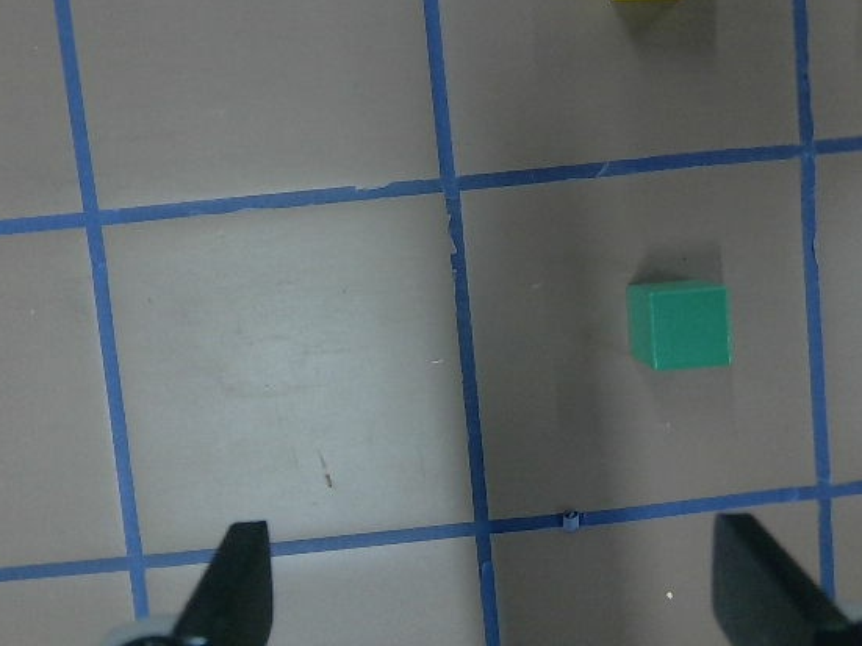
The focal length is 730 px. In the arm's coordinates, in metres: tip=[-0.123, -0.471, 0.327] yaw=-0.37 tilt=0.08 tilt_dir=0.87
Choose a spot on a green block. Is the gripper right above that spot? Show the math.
Green block: at (678, 318)
Going straight down, the gripper lands at: (439, 342)
Gap right in the image ≈ 0.144 m
Gap up in the image ≈ 0.017 m
Image right, in the arm's axes = (cos(yaw), sin(yaw)) = (cos(-0.37), sin(-0.37)) = (0.932, -0.362)
Image up, in the arm's axes = (-sin(yaw), cos(yaw)) = (0.362, 0.932)
Move = gap right × image right + gap up × image up = 0.144 × (0.932, -0.362) + 0.017 × (0.362, 0.932) = (0.140, -0.036) m
Target = tip + move = (-0.123, -0.471) + (0.140, -0.036) = (0.017, -0.507) m
Distance to move = √(0.140² + (-0.036)²) = 0.145 m
Lined up (within 0.02 m)? 0.145 ≥ 0.02, so no
